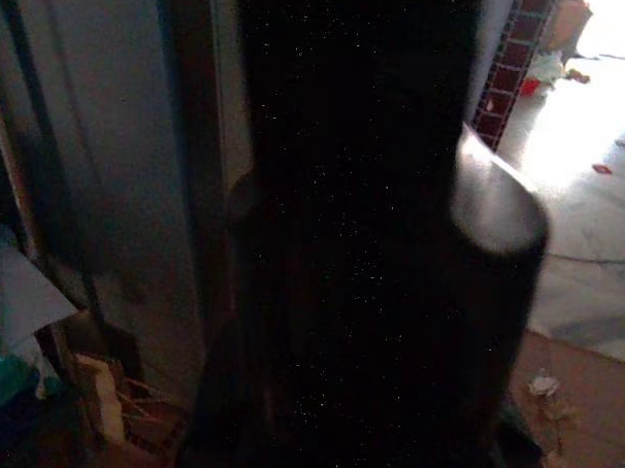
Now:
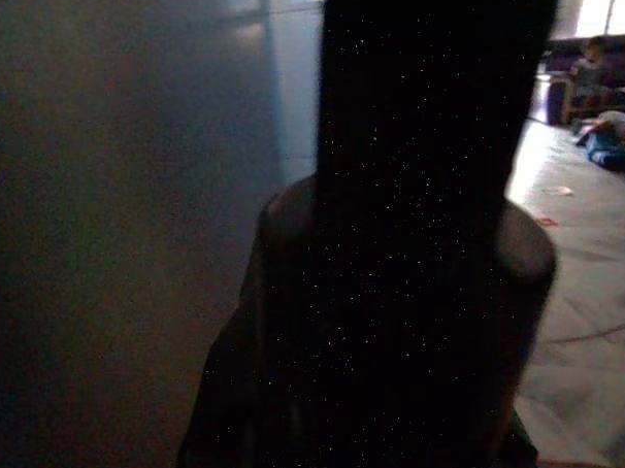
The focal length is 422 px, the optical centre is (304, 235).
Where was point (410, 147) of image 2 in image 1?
on the gripper
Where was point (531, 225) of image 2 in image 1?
on the gripper
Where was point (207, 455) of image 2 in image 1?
on the gripper
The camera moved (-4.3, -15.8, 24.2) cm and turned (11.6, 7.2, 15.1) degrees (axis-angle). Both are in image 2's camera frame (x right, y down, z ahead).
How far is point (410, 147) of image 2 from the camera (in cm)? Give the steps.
Match in image 1: it moves with the camera, so can't triangulate
Depth ≈ 5.6 cm
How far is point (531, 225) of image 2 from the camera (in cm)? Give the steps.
Match in image 1: it moves with the camera, so can't triangulate
Depth ≈ 6.1 cm
